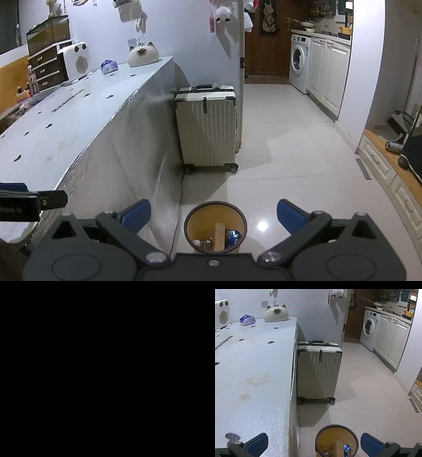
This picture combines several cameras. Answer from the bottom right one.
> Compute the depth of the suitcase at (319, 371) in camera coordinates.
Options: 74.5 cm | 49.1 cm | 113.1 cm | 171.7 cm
113.1 cm
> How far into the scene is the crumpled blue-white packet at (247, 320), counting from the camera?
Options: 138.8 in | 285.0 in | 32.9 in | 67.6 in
32.9 in
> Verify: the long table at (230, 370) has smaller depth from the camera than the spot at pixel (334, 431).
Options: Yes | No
Yes
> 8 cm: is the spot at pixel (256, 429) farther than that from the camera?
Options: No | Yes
Yes
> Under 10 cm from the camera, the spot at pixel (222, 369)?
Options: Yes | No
No
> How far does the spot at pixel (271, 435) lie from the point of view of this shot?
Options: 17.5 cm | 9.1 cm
17.5 cm
